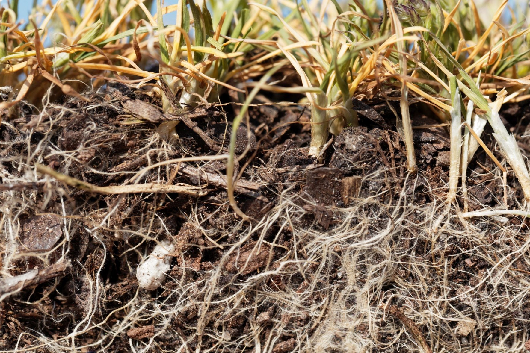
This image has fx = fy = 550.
[request] Length of the white pebble?
A: 0.8 inches B: 0.4 inches C: 3.8 inches D: 1.8 inches
[reply] B
[request] What's the distance to the white pebble from the camera position?
A: 2.2 inches B: 1.2 inches C: 4.1 inches
[reply] C
